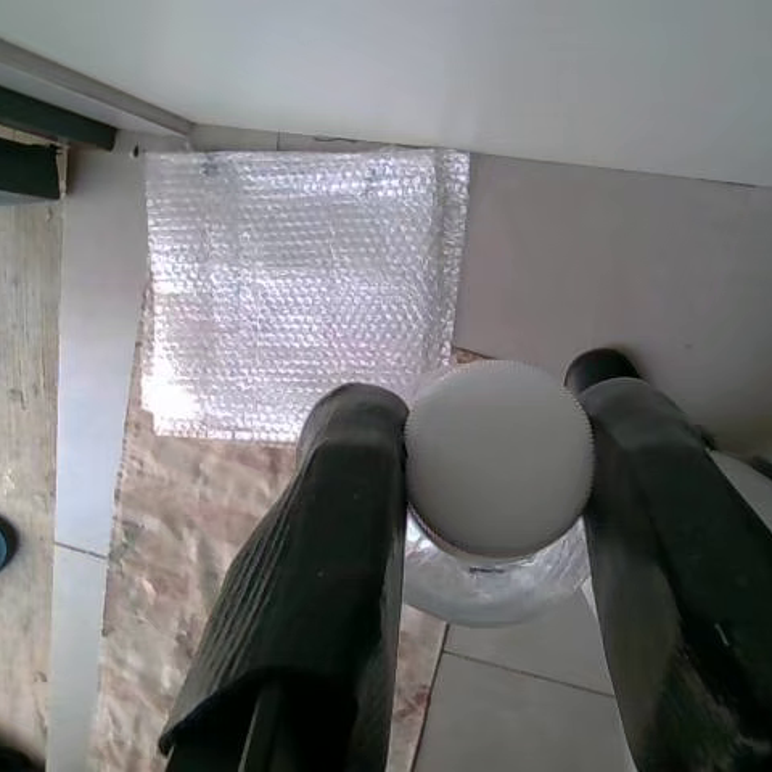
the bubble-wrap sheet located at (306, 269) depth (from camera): 64 centimeters
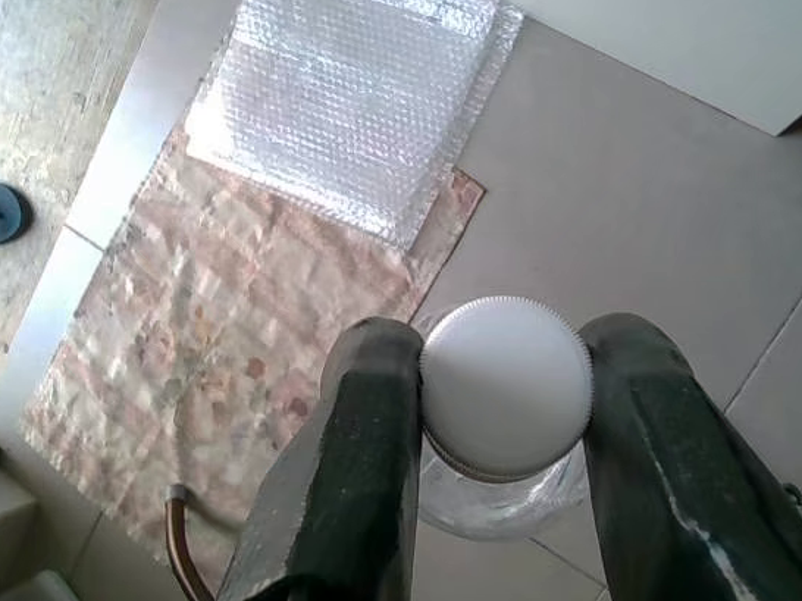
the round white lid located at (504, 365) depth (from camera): 8 centimeters
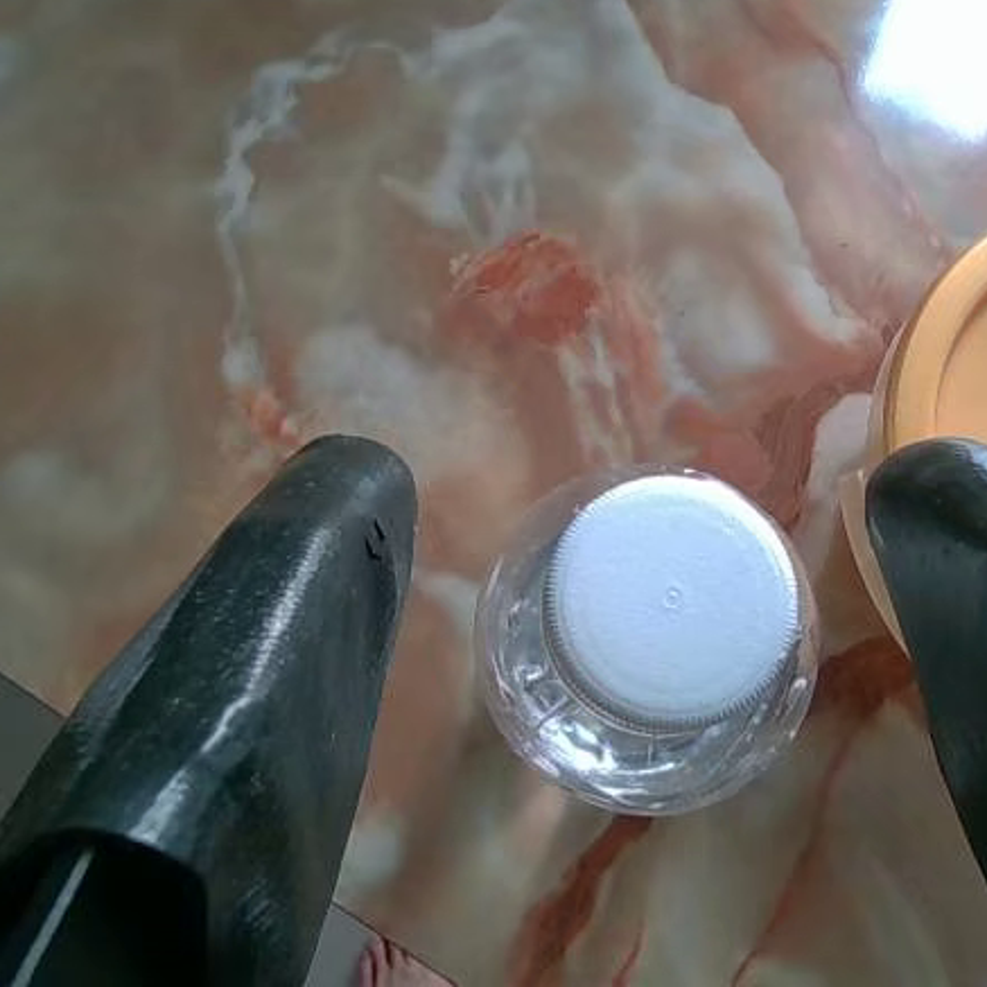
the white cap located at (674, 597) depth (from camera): 10 centimeters
